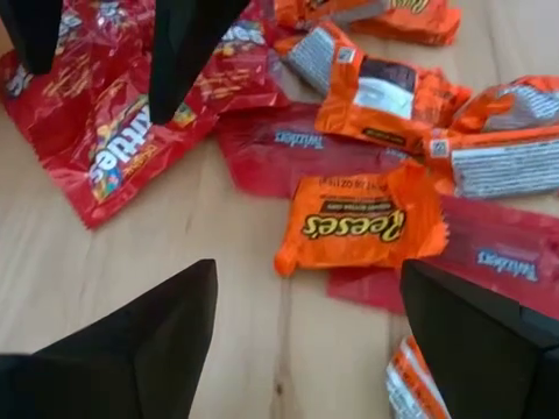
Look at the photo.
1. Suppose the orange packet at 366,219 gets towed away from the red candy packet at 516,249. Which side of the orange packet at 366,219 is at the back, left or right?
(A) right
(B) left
(A)
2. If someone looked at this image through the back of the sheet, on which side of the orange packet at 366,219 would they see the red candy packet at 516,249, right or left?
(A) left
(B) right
(A)
